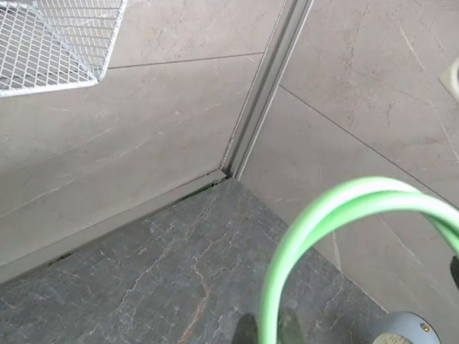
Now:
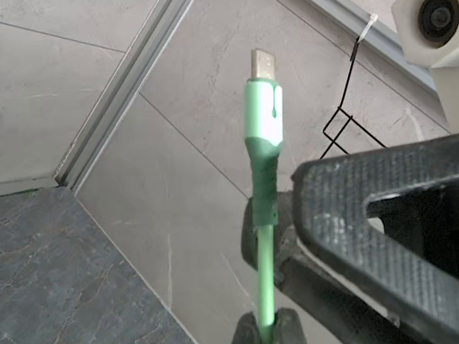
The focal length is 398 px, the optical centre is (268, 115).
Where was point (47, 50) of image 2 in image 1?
[209, 71]
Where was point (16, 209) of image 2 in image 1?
[207, 204]
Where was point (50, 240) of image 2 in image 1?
[239, 226]
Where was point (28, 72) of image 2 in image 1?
[198, 93]
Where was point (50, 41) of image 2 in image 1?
[211, 63]
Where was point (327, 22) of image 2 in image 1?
out of view
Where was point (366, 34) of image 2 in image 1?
out of view
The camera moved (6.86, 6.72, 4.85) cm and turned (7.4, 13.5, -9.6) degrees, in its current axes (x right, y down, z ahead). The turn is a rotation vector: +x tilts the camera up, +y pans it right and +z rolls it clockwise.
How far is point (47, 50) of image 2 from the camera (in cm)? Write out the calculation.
Match in image 1: (209, 71)
Lens distortion: small
Without the rotation = (209, 71) rotated by (-7.4, -13.5, 9.6) degrees = (113, 104)
Shift in x = 113 - 47 = 66 px
Pixels from centre = 113 - 268 = -155 px
Depth = (focal length * move right - pixels from centre * move ahead) / shift = (398 * 6.86 - (-155) * 4.85) / 66 = (2730.28 - (-751.75)) / 66 = 3482.03 / 66 = 52.8 cm
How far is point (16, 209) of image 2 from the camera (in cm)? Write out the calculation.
Match in image 1: (207, 204)
Lens distortion: small, but non-square pixels can throw off triangulation
Depth by eye ~ 55.0 cm
